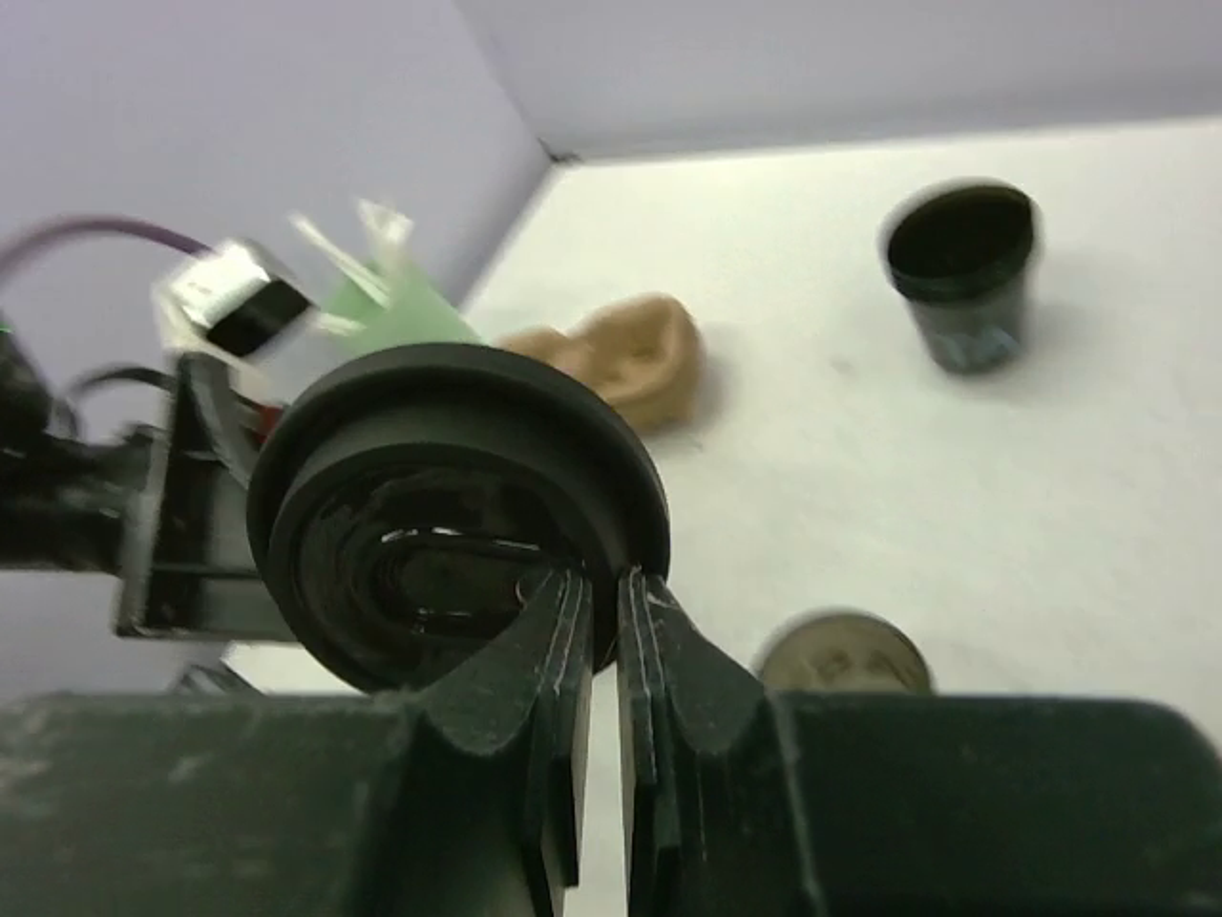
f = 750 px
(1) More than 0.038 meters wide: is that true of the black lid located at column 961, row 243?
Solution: Yes
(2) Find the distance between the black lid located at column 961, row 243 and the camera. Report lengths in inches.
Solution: Its depth is about 19 inches.
